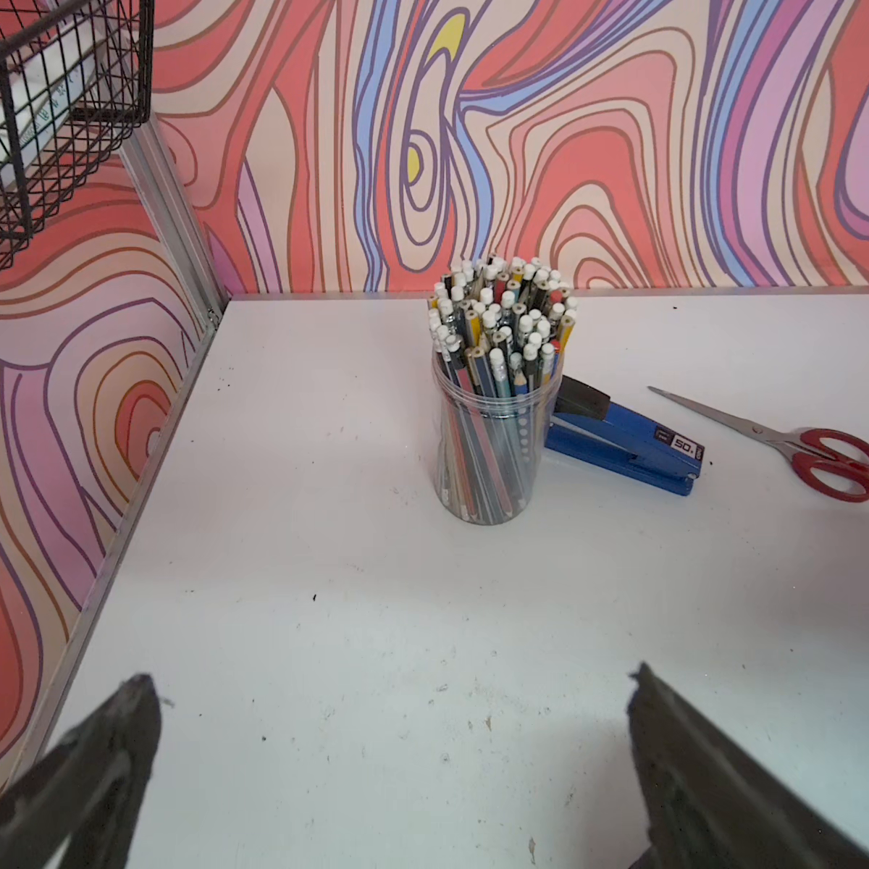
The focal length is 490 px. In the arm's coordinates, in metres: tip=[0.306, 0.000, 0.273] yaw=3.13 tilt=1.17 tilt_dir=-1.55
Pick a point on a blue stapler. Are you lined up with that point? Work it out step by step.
Blue stapler: at (623, 447)
Spot straight below the gripper: (414, 814)
Offset right in the picture ≈ 0.182 m
Offset up in the picture ≈ 0.227 m
Picture right, in the arm's axes = (cos(yaw), sin(yaw)) = (cos(3.13), sin(3.13)) = (-1.000, 0.012)
Picture up, in the arm's axes = (-sin(yaw), cos(yaw)) = (-0.012, -1.000)
Move = offset right · picture right + offset up · picture up = 0.182 · (-1.000, 0.012) + 0.227 · (-0.012, -1.000) = (-0.185, -0.225) m
New position = tip + move = (0.306, 0.000) + (-0.185, -0.225) = (0.121, -0.225) m
Length of the move = √((-0.185)² + (-0.225)²) = 0.291 m
Lined up (within 0.02 m)? 0.291 ≥ 0.02, so no
